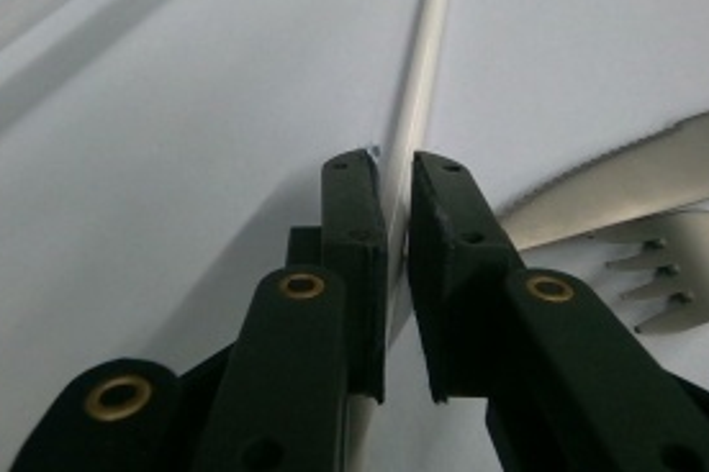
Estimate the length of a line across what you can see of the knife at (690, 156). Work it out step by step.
True span ≈ 2.0 cm
Endpoints: (681, 122), (703, 198)
Apparent span = √((703 - 681)² + (198 - 122)²) = 79 px
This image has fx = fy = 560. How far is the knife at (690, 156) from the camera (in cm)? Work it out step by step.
Depth = focal length × true span / apparent span = 560 × 2.0 / 79 = 14.2 cm
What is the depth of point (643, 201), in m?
0.128
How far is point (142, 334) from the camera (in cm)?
10.0
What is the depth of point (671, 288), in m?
0.118
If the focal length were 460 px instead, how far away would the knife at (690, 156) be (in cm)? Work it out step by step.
Depth = focal length × true span / apparent span = 460 × 2.0 / 79 = 11.6 cm
